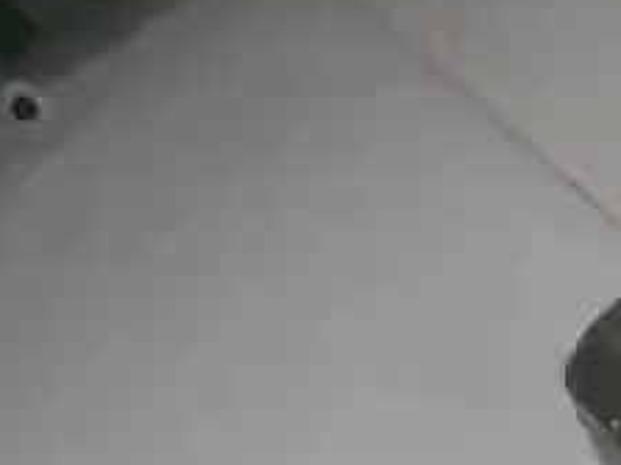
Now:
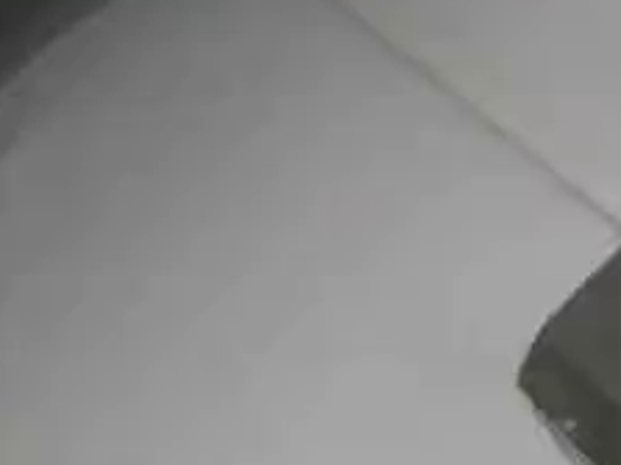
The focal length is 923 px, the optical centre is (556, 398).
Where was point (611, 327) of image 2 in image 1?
out of view
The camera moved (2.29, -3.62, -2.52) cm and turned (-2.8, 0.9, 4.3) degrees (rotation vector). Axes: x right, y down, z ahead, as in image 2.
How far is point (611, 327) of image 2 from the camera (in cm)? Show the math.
Match in image 1: out of view, so can't triangulate
Depth by eye ~ 68.8 cm
